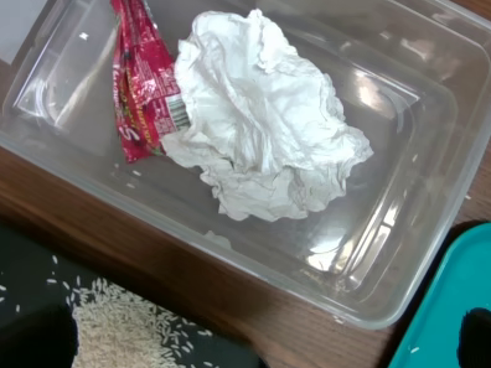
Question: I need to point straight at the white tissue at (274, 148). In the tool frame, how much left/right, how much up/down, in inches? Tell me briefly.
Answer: Shift 0.2 inches to the right and 1.3 inches down.

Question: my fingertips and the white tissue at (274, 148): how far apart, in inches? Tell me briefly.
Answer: My estimate: 7.9 inches.

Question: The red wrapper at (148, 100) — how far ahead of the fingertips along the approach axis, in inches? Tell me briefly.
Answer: Close to 8.7 inches.

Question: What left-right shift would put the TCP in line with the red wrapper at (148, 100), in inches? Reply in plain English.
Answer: Roughly 3.5 inches to the left for the red wrapper at (148, 100).

